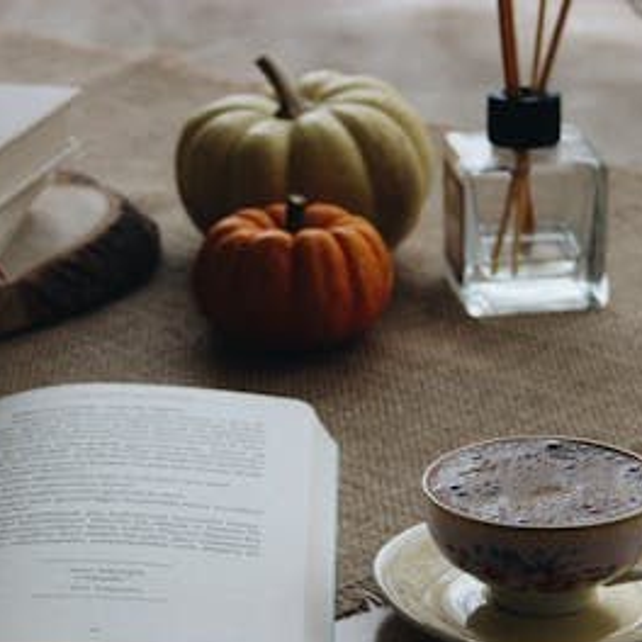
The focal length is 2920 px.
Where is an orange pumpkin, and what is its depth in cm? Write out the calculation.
Position in the image: (293, 276)
Endpoints: (193, 278), (390, 271)
Apparent span = √((390 - 193)² + (278 - 271)²) = 197 px
True span ≈ 8.1 cm
Distance from the camera = focal length × true span / apparent span = 2920 × 8.1 / 197 = 120.1 cm
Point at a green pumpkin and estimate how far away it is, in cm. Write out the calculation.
Position in the image: (307, 151)
Endpoints: (176, 149), (431, 151)
Apparent span = √((431 - 176)² + (151 - 149)²) = 255 px
True span ≈ 11.1 cm
Distance from the camera = focal length × true span / apparent span = 2920 × 11.1 / 255 = 127.1 cm
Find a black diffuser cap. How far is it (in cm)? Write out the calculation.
Position in the image: (524, 120)
Endpoints: (490, 120), (558, 120)
Apparent span = 558 - 490 = 68 px
True span ≈ 2.8 cm
Distance from the camera = focal length × true span / apparent span = 2920 × 2.8 / 68 = 120.2 cm
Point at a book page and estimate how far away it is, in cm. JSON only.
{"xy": [115, 526], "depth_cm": 96.7}
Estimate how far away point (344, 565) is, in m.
1.011
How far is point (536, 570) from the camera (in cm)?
92.3
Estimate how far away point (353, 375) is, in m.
1.187
